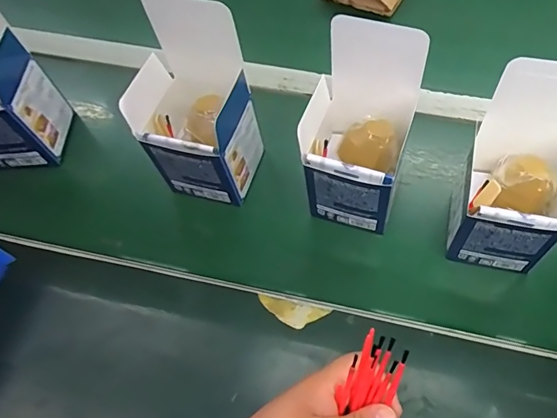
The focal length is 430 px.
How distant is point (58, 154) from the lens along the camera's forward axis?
0.524 meters

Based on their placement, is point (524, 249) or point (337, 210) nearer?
point (524, 249)

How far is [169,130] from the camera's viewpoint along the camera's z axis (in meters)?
0.453

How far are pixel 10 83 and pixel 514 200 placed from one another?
0.494 metres

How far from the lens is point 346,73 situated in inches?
14.86

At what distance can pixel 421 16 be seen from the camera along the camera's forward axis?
650 millimetres

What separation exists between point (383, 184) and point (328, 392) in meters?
0.170

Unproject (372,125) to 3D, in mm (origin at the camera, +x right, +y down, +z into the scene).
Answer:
(87, -76, 382)

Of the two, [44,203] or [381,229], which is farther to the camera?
[44,203]

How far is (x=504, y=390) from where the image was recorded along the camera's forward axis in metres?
0.340

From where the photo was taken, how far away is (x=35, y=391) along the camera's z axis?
0.420m

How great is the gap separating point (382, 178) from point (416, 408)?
0.645ft

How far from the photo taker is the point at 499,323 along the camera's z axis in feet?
1.351

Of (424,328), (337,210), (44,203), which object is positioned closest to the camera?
(424,328)

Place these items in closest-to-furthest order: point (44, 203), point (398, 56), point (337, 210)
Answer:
1. point (398, 56)
2. point (337, 210)
3. point (44, 203)

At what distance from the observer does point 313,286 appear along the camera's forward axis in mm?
471

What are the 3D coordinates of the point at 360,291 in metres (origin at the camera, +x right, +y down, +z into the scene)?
(0.091, 0.090, 0.459)

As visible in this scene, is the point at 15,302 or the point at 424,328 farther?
the point at 15,302

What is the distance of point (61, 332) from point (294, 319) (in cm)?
21.6

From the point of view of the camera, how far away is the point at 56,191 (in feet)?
1.909

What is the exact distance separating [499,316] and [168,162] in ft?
1.206

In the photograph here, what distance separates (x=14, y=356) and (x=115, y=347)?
0.082 meters

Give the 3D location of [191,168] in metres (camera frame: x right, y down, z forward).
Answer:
(-0.081, -0.039, 0.434)
